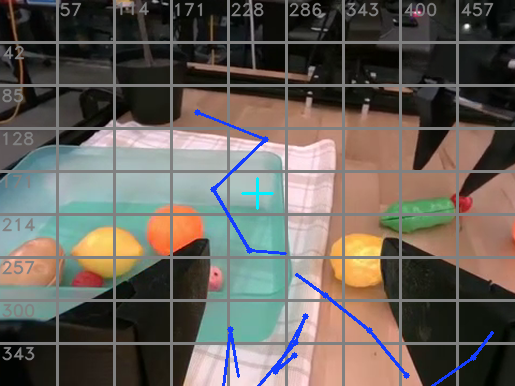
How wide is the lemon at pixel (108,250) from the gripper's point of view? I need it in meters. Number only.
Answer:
0.044
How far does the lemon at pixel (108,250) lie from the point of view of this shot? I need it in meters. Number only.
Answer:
0.283
